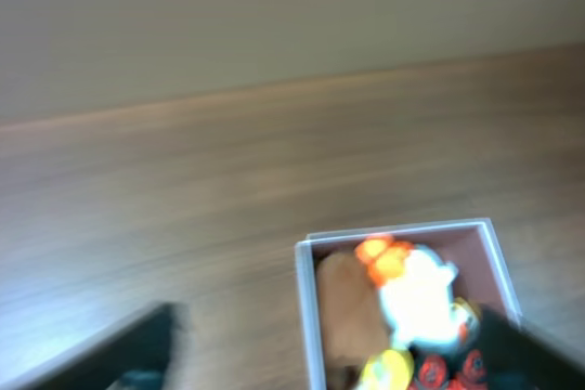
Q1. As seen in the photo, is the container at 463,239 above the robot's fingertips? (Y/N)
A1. Y.

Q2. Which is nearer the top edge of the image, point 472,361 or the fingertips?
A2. The fingertips.

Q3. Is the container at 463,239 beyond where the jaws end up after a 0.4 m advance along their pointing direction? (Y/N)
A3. N.

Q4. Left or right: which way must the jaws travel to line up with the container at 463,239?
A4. Right.

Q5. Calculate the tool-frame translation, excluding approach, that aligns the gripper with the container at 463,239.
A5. 0.147 m to the right and 0.139 m down.

